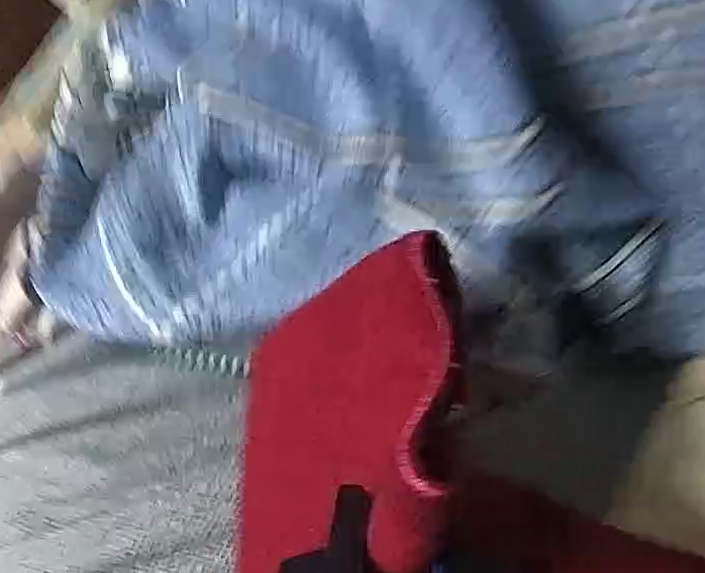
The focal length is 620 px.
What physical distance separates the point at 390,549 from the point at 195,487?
0.345 feet

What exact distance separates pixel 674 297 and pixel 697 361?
0.069ft

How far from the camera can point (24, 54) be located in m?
0.311

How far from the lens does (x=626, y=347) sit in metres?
0.182

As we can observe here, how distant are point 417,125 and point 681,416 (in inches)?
4.32

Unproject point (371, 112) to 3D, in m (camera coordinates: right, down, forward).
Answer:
(0.005, -0.048, 0.166)

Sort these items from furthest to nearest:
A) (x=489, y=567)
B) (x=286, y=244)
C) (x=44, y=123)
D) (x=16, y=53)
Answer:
(x=16, y=53) → (x=44, y=123) → (x=286, y=244) → (x=489, y=567)

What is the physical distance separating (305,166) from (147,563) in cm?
12.7

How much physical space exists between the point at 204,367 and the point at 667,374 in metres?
0.146

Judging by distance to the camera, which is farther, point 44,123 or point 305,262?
point 44,123

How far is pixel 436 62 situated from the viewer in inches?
6.27

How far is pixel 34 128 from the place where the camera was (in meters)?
0.234

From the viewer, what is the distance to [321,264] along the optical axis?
6.63 inches

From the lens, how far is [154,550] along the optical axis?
170 mm

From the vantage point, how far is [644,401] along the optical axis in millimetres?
168

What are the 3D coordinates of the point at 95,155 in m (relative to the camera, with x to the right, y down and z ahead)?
(-0.099, -0.052, 0.224)

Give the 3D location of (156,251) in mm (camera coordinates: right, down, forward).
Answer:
(-60, -11, 184)

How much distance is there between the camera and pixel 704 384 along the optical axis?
15.8cm

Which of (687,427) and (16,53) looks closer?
(687,427)

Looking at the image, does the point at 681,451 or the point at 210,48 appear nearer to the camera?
the point at 681,451

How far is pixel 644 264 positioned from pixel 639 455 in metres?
0.058

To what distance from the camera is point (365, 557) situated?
0.091 m

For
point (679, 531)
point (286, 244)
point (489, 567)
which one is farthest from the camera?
point (286, 244)
